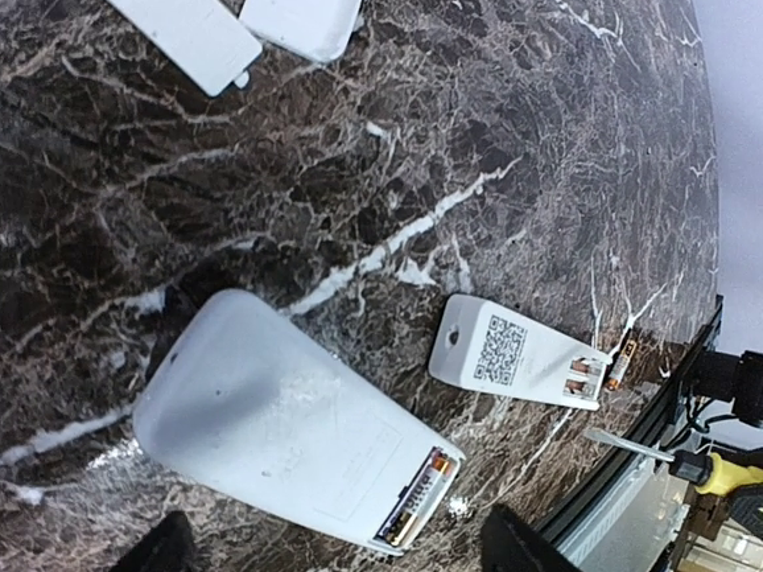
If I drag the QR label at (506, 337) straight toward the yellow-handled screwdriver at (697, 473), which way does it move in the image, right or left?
right
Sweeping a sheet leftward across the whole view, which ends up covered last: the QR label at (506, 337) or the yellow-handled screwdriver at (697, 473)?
the QR label
